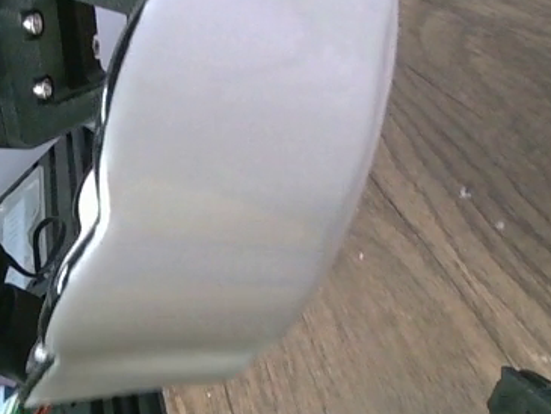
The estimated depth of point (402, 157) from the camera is 13.7 inches.
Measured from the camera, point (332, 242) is 4.1 inches away.
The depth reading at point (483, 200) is 12.0 inches.
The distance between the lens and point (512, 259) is 11.0 inches.
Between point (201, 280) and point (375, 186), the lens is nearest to point (201, 280).
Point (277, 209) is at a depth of 3.7 inches.
